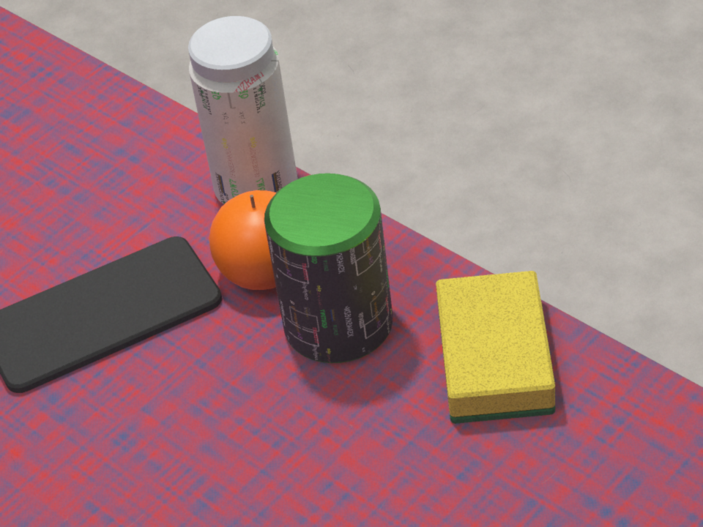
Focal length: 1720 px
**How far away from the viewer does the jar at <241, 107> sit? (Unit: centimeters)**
about 117.0 cm

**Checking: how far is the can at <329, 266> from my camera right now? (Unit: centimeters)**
about 107.0 cm

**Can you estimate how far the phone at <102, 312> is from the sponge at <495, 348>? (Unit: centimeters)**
about 27.5 cm

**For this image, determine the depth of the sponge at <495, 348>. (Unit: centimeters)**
about 110.0 cm

